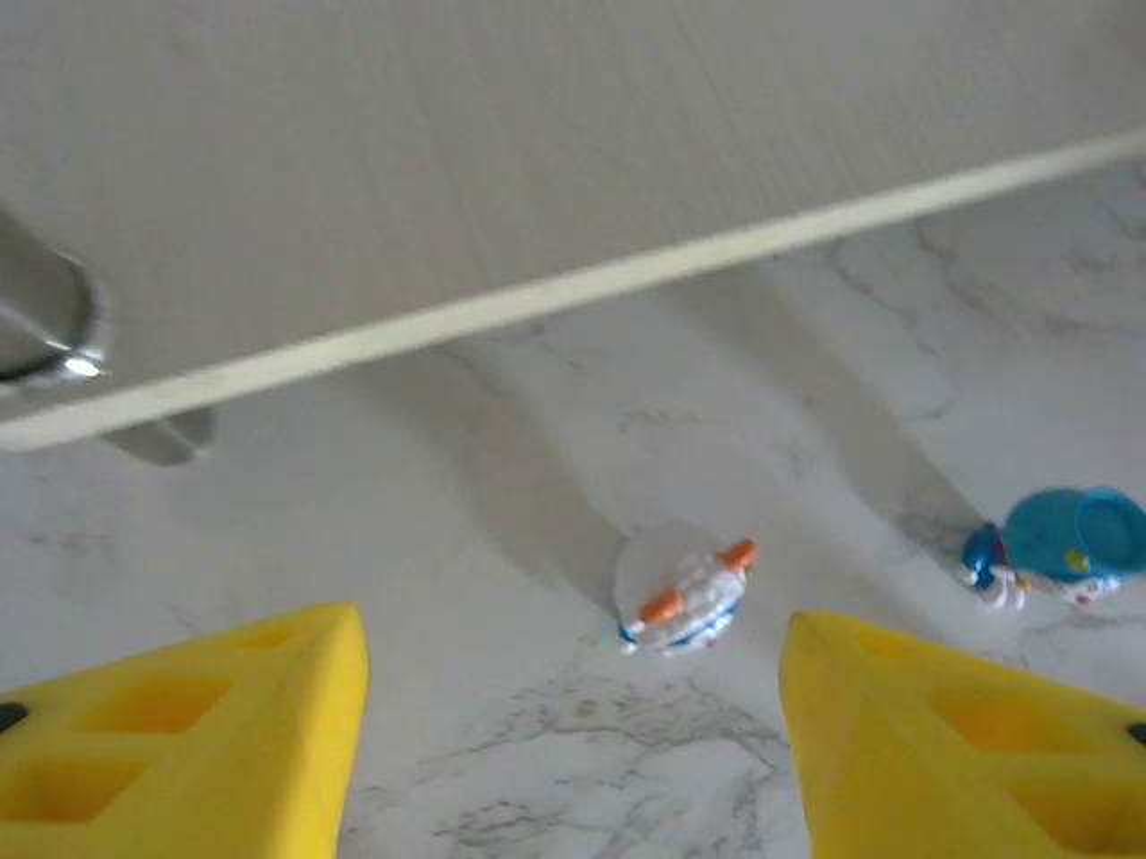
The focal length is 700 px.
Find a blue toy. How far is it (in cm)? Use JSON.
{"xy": [1068, 535], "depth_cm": 16.9}
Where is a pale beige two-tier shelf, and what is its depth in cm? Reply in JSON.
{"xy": [538, 144], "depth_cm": 15.6}
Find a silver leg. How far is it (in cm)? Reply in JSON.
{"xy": [45, 323], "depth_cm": 12.3}
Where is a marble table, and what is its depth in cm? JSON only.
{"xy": [844, 340], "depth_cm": 22.7}
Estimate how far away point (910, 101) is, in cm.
17.4
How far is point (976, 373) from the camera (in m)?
0.230
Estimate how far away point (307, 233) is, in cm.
14.3
